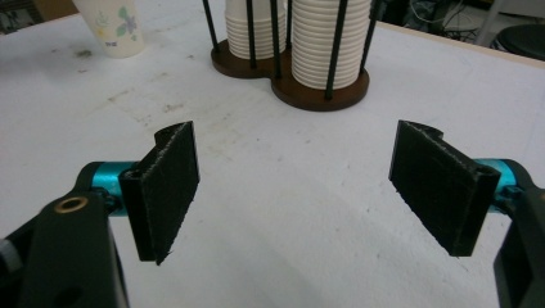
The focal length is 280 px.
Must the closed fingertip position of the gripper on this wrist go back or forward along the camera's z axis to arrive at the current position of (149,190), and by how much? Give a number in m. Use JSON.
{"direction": "back", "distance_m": 0.038}

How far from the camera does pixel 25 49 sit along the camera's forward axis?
408 millimetres

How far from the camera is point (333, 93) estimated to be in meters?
0.279

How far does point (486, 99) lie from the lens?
0.284 m

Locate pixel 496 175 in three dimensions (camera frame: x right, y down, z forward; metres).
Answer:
(0.057, 0.005, 0.070)

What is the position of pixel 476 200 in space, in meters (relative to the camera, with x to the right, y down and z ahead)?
(0.054, 0.012, 0.073)

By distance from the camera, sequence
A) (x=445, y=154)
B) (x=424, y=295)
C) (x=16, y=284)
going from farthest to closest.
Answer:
(x=424, y=295) → (x=445, y=154) → (x=16, y=284)

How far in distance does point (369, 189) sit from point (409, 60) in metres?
0.220

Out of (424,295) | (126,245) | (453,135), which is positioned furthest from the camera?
(453,135)

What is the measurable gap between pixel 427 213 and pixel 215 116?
22.3cm

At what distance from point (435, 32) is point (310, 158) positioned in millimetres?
1748

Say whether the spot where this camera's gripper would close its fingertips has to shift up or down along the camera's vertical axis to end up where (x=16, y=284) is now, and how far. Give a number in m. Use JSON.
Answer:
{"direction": "down", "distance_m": 0.022}

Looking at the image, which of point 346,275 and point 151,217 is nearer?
point 151,217

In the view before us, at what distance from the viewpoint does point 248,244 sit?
0.180 m

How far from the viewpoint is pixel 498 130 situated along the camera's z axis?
9.85 inches

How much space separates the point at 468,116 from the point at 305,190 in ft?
0.602

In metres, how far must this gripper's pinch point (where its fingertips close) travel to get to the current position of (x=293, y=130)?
0.149

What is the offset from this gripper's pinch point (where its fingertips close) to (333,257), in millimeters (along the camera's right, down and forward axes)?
(29, 58, 60)

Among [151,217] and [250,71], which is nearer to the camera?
[151,217]

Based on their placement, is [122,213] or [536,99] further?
[536,99]

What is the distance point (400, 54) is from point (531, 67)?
14.4 cm

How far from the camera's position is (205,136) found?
0.257 meters

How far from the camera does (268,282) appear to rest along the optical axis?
163 mm

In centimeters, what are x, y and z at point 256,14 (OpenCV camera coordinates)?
(-1.7, -15.0, 30.1)

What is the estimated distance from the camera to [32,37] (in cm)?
43.9

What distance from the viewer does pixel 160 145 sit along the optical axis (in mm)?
90

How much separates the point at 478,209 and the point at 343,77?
0.223 meters
